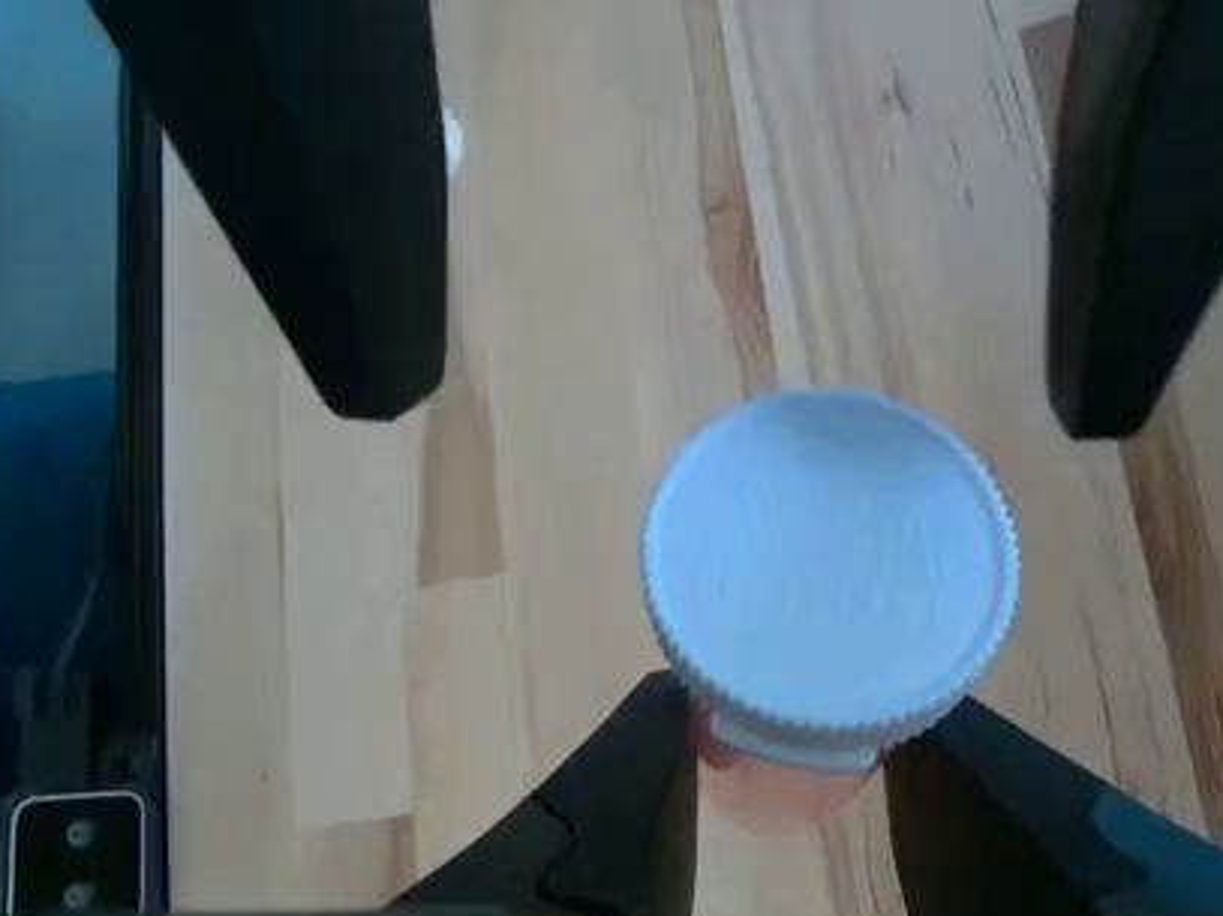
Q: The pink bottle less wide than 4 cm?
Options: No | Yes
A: Yes
